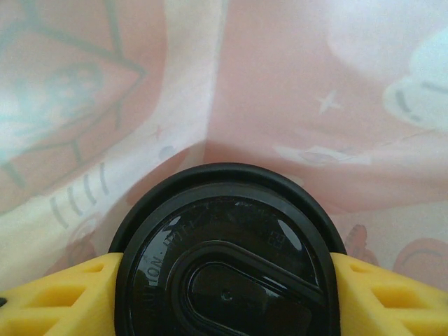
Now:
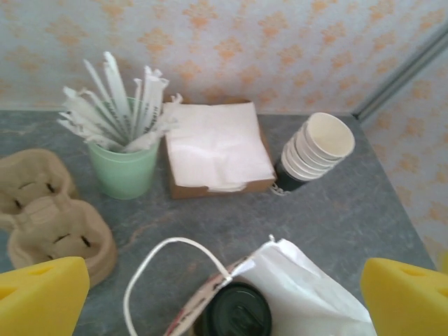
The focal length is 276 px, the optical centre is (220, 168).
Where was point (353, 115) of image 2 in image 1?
out of view
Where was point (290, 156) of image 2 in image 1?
out of view
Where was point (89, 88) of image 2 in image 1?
out of view
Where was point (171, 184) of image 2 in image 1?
out of view
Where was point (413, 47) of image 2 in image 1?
out of view
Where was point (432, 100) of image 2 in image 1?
out of view
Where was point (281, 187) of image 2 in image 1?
out of view
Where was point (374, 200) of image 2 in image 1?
out of view
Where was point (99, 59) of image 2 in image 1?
out of view
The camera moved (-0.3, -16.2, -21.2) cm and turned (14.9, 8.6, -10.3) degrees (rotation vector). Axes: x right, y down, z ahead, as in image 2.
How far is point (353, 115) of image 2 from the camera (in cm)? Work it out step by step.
Same point in image 1: out of view, so can't triangulate
Depth ~ 84.2 cm
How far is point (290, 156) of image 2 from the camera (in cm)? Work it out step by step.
Same point in image 1: out of view, so can't triangulate
Depth ~ 50.1 cm
